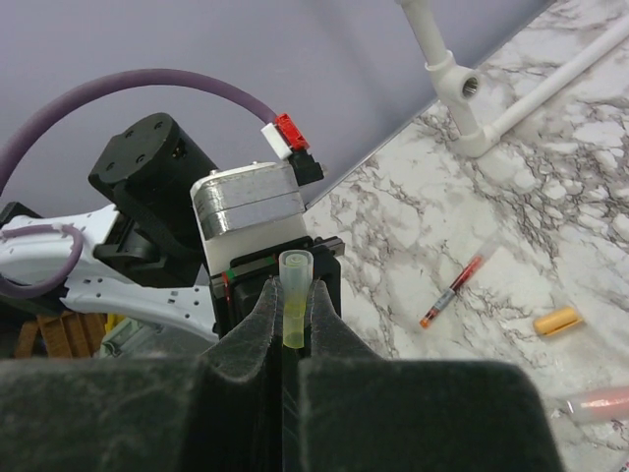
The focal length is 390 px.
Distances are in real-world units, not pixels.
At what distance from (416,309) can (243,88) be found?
16.71 inches

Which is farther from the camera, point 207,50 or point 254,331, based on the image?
point 207,50

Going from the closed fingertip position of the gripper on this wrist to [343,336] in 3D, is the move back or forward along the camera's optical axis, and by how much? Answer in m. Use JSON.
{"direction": "back", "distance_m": 0.060}

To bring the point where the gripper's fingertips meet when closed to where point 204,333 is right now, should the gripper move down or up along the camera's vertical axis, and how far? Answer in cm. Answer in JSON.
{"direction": "down", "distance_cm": 9.4}

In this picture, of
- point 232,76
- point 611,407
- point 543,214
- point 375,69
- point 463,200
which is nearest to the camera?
point 611,407

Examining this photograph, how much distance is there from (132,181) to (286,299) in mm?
141

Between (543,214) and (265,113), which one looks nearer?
(265,113)

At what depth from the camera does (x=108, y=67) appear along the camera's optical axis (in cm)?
52.2

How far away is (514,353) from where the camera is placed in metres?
0.411

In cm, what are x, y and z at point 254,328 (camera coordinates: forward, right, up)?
(9.6, -1.6, -2.2)

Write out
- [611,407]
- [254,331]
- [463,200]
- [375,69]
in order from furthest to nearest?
[375,69], [463,200], [611,407], [254,331]

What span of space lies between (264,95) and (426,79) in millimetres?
309

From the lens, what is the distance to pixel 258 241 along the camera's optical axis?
209 mm

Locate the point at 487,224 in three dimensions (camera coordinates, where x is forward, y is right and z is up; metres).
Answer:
(0.508, 0.226, 0.019)

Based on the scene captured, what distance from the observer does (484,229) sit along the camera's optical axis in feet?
1.664

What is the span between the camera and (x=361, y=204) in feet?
2.164

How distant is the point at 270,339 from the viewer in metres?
0.089

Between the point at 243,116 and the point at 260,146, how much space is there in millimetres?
62

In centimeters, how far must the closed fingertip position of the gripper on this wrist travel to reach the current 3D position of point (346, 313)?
42.1

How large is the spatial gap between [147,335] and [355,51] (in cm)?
67.7

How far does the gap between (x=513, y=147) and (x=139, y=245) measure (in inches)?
19.95

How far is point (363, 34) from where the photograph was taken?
626mm

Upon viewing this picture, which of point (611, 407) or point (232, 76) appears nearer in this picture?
point (611, 407)

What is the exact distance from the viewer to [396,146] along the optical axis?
68.6cm

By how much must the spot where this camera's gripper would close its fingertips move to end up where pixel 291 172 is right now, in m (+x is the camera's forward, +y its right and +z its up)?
(0.021, -0.006, 0.049)

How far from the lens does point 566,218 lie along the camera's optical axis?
45.4 centimetres

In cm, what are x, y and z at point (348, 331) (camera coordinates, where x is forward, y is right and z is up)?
(9.4, 0.8, -2.3)
